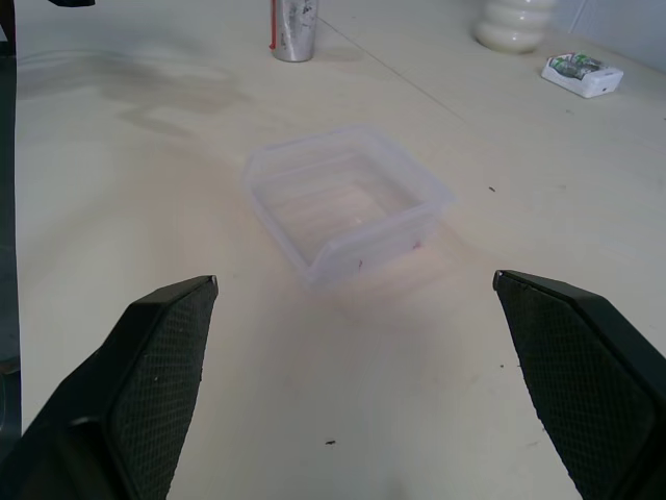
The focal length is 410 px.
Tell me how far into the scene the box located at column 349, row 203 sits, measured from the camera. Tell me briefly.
Depth: 31.4 centimetres.
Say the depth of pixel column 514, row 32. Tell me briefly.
About 55.8 centimetres from the camera.
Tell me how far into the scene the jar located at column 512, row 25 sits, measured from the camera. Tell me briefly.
Maybe 55.4 centimetres.
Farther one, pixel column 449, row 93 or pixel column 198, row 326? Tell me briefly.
Pixel column 449, row 93 sits farther back.
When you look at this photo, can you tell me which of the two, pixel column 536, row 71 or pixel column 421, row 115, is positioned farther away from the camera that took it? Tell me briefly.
Looks like pixel column 536, row 71.
